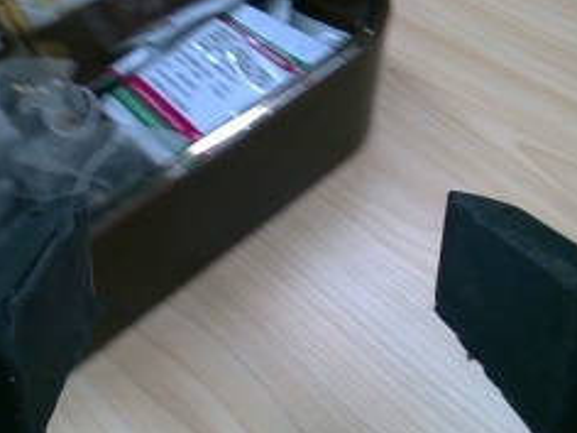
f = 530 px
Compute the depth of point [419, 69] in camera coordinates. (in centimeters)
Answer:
around 28.6 cm
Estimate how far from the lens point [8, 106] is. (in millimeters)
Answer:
around 195 mm
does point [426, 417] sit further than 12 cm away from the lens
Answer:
yes
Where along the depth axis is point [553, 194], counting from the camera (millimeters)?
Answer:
around 240 mm
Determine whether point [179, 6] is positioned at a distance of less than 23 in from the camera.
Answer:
yes
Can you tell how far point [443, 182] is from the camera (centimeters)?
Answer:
around 24.5 cm
